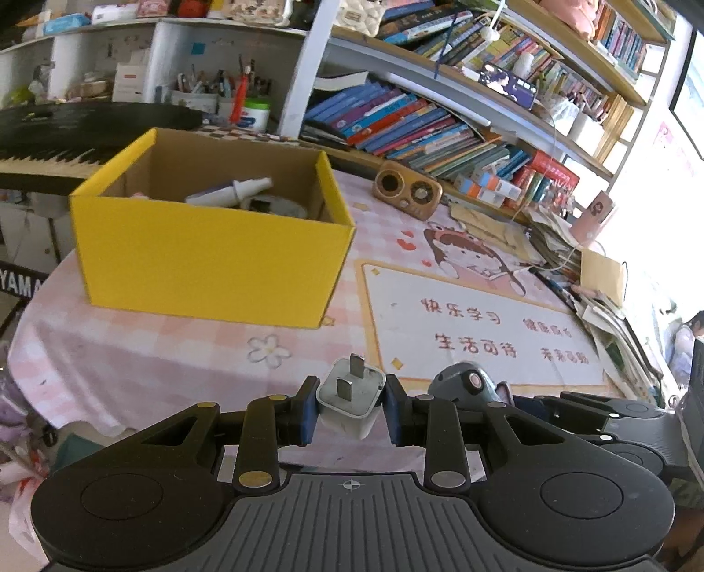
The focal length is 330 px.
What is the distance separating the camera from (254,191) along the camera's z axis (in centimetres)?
39.9

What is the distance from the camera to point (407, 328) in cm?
37.5

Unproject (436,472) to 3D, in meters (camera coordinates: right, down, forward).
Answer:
(0.018, 0.036, 0.062)

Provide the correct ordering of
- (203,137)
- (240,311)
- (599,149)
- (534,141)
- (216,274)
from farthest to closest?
(534,141) → (599,149) → (203,137) → (240,311) → (216,274)

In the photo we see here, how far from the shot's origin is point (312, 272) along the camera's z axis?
27.5 cm

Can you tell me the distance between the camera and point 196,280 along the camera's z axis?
0.835 feet

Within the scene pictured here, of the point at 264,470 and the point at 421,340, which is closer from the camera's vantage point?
the point at 264,470

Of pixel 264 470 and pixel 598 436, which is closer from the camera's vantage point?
pixel 264 470

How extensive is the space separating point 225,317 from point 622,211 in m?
1.148

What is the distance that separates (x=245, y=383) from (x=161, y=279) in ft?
0.379

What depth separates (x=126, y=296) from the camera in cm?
24.8

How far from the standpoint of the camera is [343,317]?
0.354 metres

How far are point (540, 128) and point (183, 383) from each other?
947 millimetres

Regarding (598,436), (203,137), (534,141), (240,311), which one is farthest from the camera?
(534,141)

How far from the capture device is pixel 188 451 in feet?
0.214

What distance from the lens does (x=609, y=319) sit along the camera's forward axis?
1.746ft

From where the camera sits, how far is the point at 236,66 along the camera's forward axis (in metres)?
0.730

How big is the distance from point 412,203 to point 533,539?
2.110 ft

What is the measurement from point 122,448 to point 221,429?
0.032 m

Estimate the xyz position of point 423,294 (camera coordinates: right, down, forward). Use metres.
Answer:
(0.096, -0.014, 0.442)

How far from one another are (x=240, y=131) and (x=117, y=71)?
486 mm

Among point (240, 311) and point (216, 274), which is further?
point (240, 311)

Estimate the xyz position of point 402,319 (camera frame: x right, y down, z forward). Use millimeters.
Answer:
(58, 17, 386)
